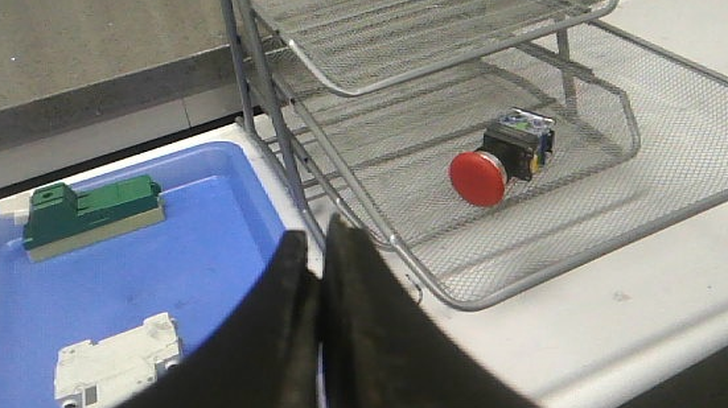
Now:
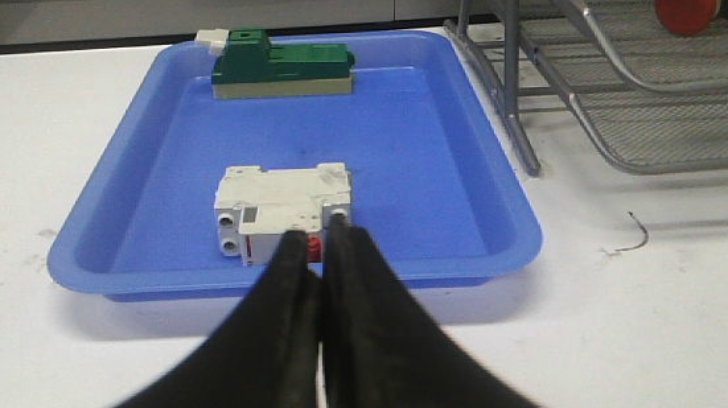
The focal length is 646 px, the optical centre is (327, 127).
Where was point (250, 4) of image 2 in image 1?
[46, 149]
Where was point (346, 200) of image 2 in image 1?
[175, 350]
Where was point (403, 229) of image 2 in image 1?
hidden
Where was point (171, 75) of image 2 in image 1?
out of view
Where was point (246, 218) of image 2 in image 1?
[88, 400]
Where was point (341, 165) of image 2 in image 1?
[165, 315]
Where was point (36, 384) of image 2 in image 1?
out of view
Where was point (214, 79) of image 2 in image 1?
[27, 245]
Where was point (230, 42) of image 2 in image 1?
[34, 208]
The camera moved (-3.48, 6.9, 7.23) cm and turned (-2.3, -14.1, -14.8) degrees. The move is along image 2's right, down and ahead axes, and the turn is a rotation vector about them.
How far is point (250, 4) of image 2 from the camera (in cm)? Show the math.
In image 1: (46, 149)
Lens distortion: small
Corrected for the turn = (46, 149) rotated by (2.3, 14.1, 14.8) degrees = (225, 75)
Parallax in y = 75 - 4 = 71 px
Pixels from centre = 75 - 127 = -52 px
Depth = (focal length * move down - pixels from centre * move ahead) / parallax = (646 * 6.9 - (-52) * 7.23) / 71 = (4457.4 - (-375.96)) / 71 = 4833.36 / 71 = 68.1 cm
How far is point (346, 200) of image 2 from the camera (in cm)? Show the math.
In image 1: (175, 350)
Lens distortion: small
Corrected for the turn = (175, 350) rotated by (2.3, 14.1, 14.8) degrees = (290, 290)
Parallax in y = 290 - 200 = 90 px
Pixels from centre = 290 - 127 = 163 px
Depth = (focal length * move down - pixels from centre * move ahead) / parallax = (646 * 6.9 - 163 * 7.23) / 90 = (4457.4 - 1178.49) / 90 = 3278.91 / 90 = 36.4 cm
